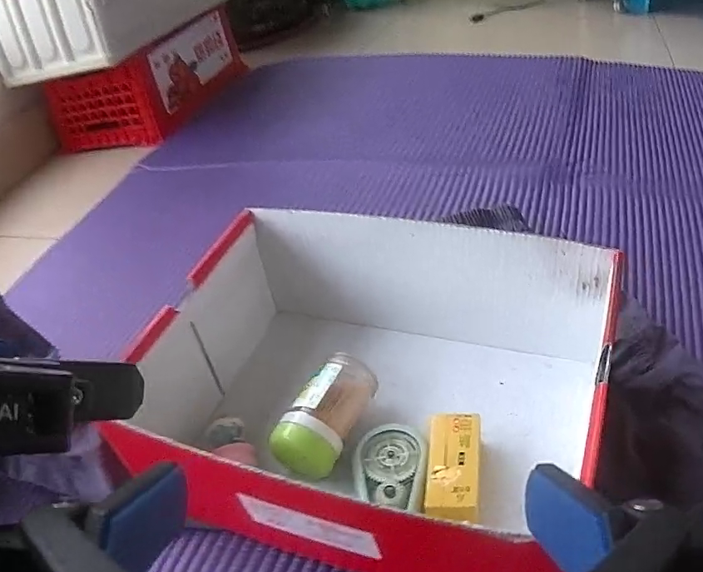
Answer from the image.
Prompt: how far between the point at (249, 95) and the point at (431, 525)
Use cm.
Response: 93.1 centimeters.

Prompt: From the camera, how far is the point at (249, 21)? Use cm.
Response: 131.9 centimeters.

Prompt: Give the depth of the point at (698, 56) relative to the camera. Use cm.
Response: 99.1 centimeters.

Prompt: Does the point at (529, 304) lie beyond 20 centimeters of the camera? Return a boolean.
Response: True

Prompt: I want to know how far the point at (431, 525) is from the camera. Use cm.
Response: 25.8 centimeters.

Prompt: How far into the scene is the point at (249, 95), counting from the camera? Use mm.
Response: 1049 millimeters.

